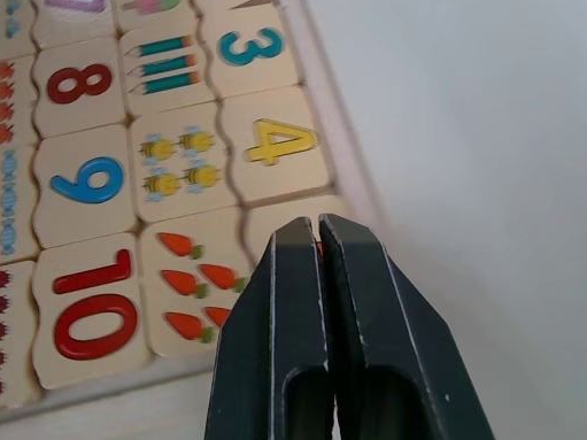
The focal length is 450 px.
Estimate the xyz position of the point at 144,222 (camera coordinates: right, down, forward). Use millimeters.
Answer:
(-41, 1, 122)

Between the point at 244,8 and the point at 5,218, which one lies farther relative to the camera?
the point at 244,8

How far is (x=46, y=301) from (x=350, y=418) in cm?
8.7

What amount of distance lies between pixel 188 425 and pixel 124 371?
0.066 ft

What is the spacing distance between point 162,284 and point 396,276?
66 millimetres

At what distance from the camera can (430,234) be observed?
0.124m

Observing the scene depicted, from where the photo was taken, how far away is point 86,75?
0.456ft

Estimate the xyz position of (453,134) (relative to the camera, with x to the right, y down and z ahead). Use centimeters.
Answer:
(4.8, -2.5, 13.5)

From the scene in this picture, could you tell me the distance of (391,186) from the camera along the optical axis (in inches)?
5.07

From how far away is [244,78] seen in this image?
0.460 feet

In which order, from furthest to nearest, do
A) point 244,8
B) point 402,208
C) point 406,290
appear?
point 244,8, point 402,208, point 406,290

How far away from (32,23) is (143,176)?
7.7cm

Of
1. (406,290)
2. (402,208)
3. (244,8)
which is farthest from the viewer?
(244,8)

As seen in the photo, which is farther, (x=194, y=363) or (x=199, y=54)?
(x=199, y=54)

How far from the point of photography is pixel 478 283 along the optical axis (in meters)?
0.119

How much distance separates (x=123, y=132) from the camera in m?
0.132

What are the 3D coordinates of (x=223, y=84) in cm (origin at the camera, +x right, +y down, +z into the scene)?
(-2.2, -4.3, 13.9)

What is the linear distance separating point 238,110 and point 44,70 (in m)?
0.067

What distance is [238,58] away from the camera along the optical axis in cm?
14.3

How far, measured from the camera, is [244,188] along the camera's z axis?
126mm

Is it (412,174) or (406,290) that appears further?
(412,174)

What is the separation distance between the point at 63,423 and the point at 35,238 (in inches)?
1.92

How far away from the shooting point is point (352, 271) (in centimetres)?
7.4
